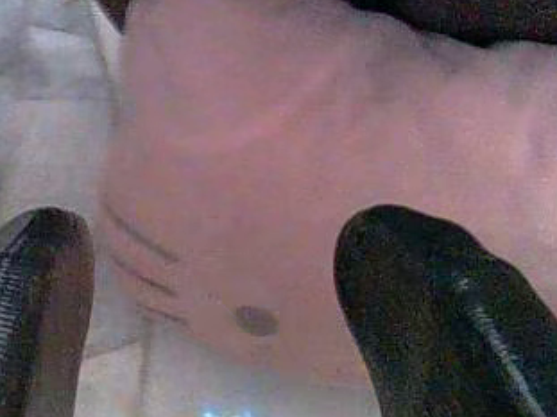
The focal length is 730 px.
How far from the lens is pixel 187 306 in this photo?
54.0 cm

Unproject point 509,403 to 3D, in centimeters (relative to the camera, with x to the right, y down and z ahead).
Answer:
(1.9, 1.6, 6.5)

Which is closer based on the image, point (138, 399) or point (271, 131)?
point (271, 131)

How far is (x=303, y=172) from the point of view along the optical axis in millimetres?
420

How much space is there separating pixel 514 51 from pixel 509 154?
0.058 m

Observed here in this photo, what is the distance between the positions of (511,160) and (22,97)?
469mm

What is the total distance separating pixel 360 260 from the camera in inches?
3.95

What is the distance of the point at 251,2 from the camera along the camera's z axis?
39.4 cm

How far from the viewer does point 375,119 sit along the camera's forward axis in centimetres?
41.0

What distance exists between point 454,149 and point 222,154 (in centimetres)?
12.6

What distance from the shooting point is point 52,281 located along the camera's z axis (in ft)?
0.237

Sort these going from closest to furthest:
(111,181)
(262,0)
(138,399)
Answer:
(262,0) → (111,181) → (138,399)

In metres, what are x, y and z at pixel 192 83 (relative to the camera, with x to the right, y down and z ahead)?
(-0.048, -0.070, 0.404)

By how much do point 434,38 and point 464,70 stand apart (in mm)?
27

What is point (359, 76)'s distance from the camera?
1.340ft

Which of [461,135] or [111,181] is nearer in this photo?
[461,135]

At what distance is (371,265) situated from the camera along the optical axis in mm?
97

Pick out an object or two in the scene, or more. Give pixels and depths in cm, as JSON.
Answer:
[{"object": "pale pink pillow", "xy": [398, 190], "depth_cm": 42.0}]
